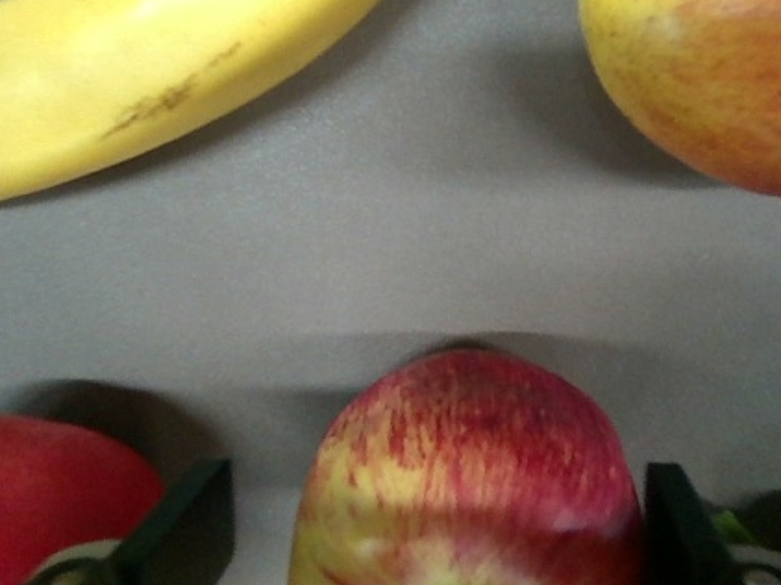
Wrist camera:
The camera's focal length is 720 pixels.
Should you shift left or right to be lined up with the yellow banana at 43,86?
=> Confirmed: left.
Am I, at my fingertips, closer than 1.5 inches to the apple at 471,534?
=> No.
